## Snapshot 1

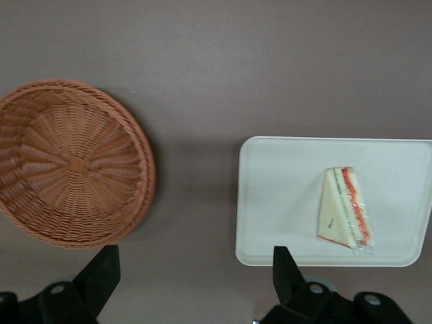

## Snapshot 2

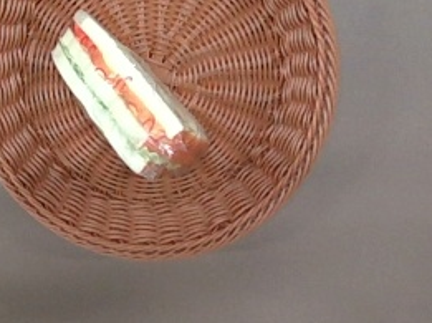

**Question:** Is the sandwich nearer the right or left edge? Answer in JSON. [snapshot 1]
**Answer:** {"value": "right"}

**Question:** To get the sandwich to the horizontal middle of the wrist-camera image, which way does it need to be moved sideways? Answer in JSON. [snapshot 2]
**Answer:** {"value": "right"}

